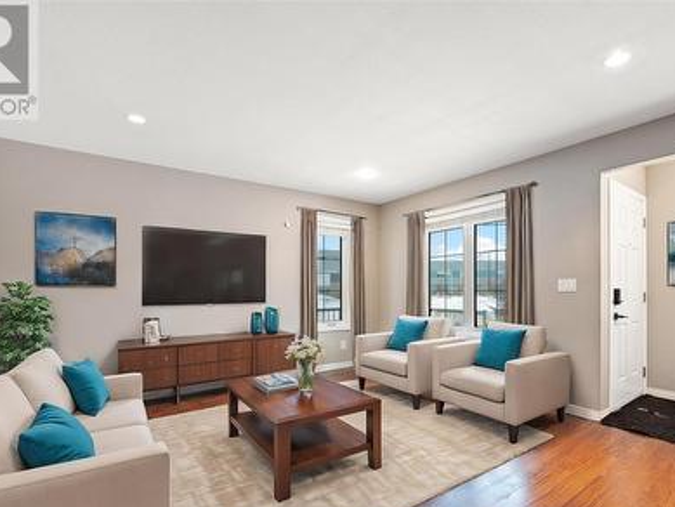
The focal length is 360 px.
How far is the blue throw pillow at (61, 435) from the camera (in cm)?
137.2
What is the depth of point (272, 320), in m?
4.609
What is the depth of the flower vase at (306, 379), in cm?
269.5
